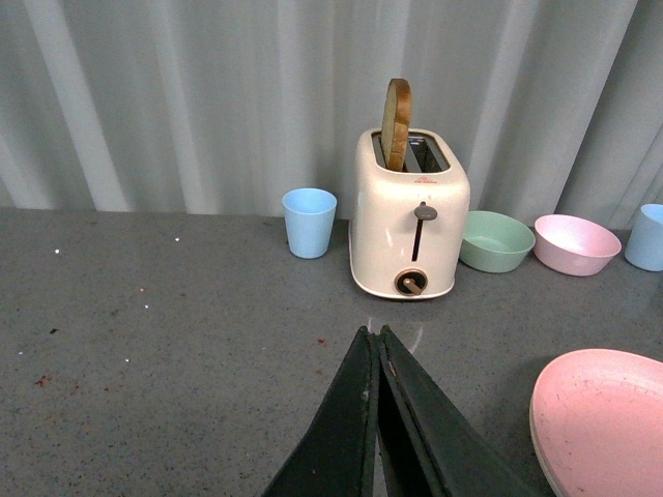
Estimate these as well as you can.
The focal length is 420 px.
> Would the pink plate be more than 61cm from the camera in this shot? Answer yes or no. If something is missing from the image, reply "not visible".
no
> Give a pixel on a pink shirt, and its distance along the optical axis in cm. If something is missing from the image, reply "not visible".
not visible
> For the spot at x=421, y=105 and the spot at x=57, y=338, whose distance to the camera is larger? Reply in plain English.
It would be the spot at x=421, y=105.
